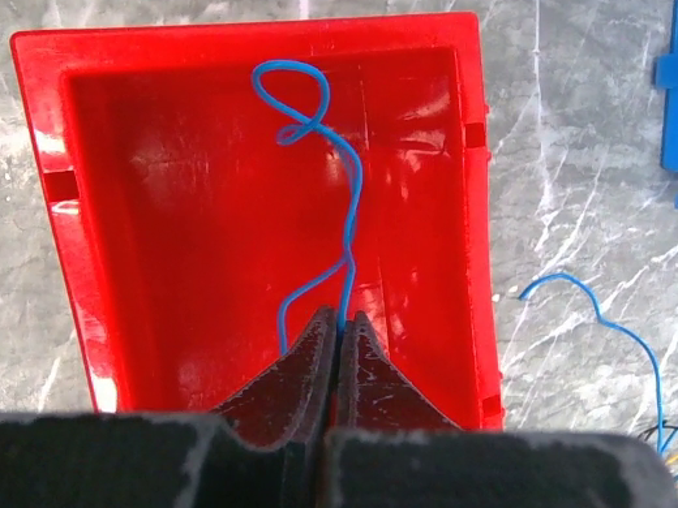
- How far away does the surface at 185,378 sit from the point where this was shot in cm? Don't use digits.
- twenty-three centimetres
- How far is the surface at 286,111 beyond the surface at 333,348 as seen from the camera in cm? Don't use digits.
- ten centimetres
- Quick one: depth of the surface at 273,149 in cm? Don't use digits.
- twenty-two centimetres
